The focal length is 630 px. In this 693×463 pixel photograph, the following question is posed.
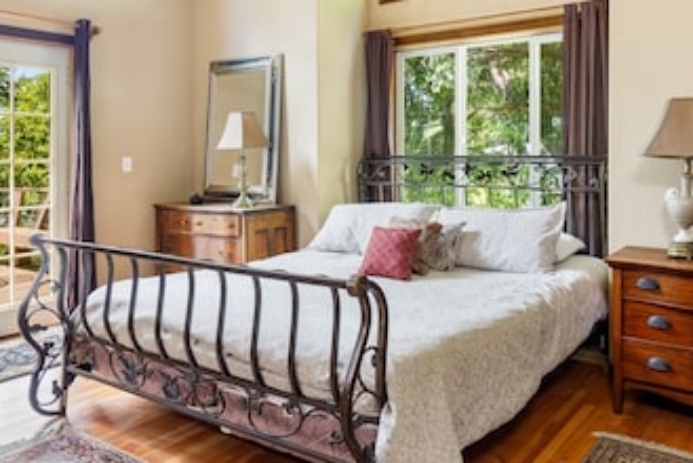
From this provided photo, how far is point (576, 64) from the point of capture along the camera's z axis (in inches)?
143

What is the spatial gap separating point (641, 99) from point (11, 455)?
332 centimetres

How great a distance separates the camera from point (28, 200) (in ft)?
15.2

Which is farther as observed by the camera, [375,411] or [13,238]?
[13,238]

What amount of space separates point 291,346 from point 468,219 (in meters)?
1.75

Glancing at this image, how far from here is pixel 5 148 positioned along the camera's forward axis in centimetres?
448

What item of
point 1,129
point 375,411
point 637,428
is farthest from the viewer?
point 1,129

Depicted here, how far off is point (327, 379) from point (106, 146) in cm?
339

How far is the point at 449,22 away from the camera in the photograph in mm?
4200

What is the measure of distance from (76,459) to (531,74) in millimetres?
3244

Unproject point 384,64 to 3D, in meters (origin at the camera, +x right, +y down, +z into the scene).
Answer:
(0.30, -1.28, 4.65)

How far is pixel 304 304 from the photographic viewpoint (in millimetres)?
2787

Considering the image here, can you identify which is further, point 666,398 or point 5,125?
point 5,125

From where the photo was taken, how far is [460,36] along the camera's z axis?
426cm

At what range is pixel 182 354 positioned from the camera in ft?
8.90

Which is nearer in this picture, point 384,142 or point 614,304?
point 614,304

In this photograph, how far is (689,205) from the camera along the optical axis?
277 centimetres

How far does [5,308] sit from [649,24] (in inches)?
174

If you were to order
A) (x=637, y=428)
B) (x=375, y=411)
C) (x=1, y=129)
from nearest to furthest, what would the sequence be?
1. (x=375, y=411)
2. (x=637, y=428)
3. (x=1, y=129)

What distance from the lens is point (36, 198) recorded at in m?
4.69

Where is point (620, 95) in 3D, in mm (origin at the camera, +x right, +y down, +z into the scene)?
(1485, -730, 3170)

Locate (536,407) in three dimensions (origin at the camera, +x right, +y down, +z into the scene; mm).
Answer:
(944, 854, 3121)

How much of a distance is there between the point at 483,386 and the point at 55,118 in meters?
3.72
